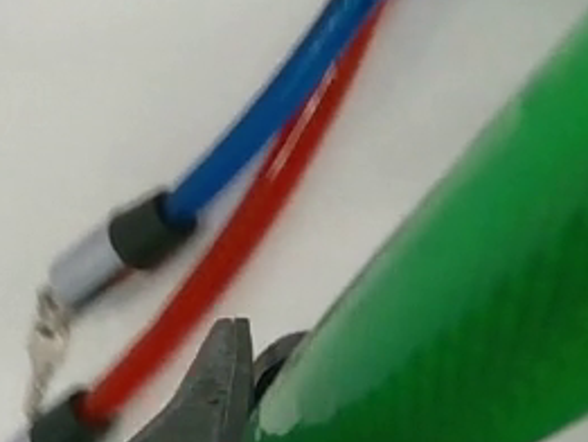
Tell me which of the spot at pixel 260,305 and the spot at pixel 14,350 sits nearer to the lens. Use a full sentence. Depth-wise, of the spot at pixel 260,305 and the spot at pixel 14,350, the nearer is the spot at pixel 260,305.
Tell me which of the spot at pixel 325,37 and the spot at pixel 134,23 sits nearer to the lens. Use a full sentence. Depth-wise, of the spot at pixel 325,37 and the spot at pixel 134,23, the nearer is the spot at pixel 325,37.
Estimate depth: the spot at pixel 368,249. Use a full sentence. In this image, the depth of the spot at pixel 368,249 is roughly 292 mm.
What depth does the camera see the spot at pixel 393,10 at? Use a full sentence. In camera coordinates, the spot at pixel 393,10 has a depth of 297 mm.
